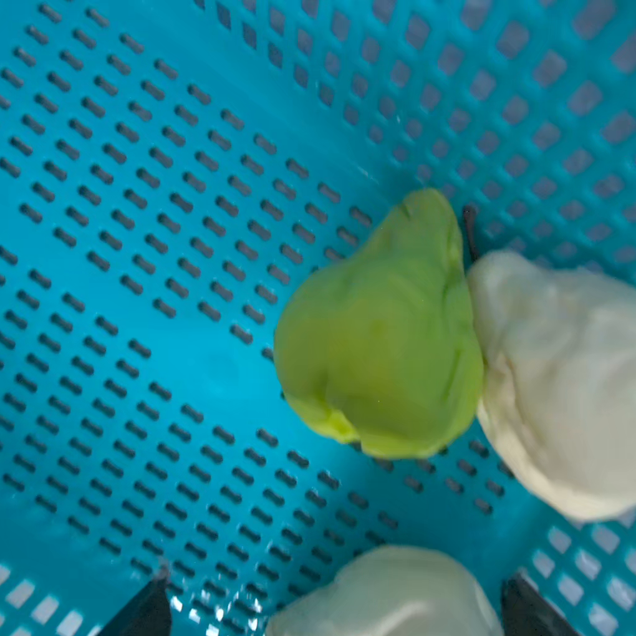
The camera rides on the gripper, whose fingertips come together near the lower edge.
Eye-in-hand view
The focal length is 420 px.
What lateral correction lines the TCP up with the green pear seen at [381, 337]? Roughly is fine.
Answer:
The sideways correction needed to align the end effector with the green pear seen at [381, 337] is 1 centimetre to the right.
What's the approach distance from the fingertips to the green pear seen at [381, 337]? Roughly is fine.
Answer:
Looking down the gripper's axis, the fingertips are behind the green pear seen at [381, 337] by 4 centimetres.
